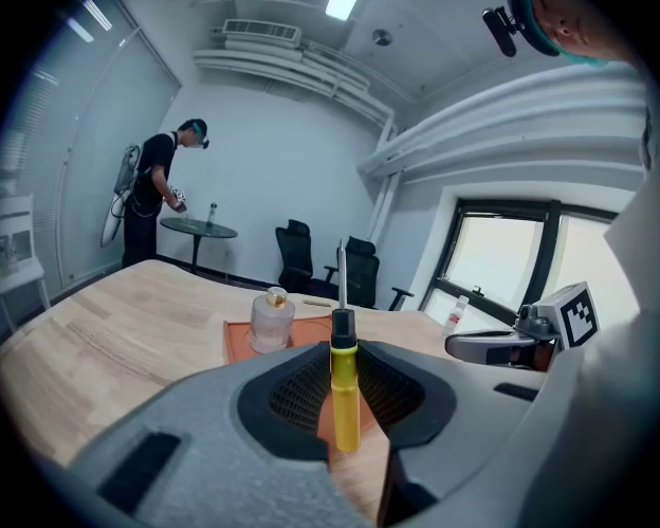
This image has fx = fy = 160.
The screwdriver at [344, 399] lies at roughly 8.8cm from the camera.
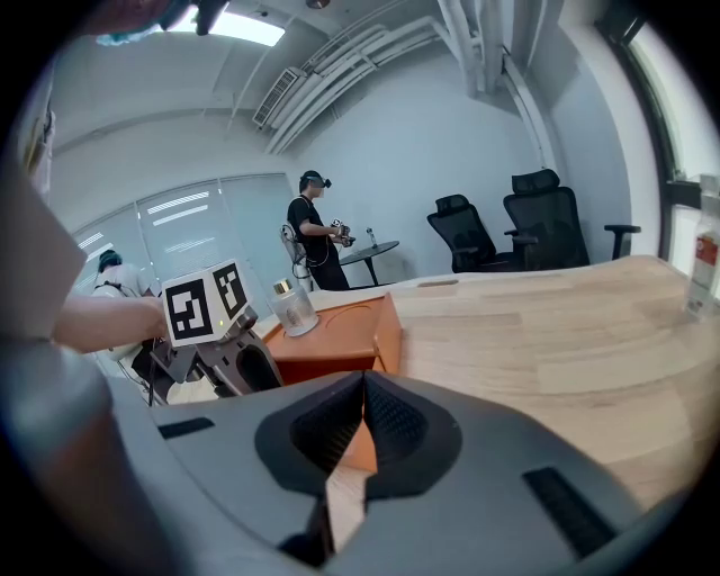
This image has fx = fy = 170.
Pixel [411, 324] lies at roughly 32.8cm from the camera.
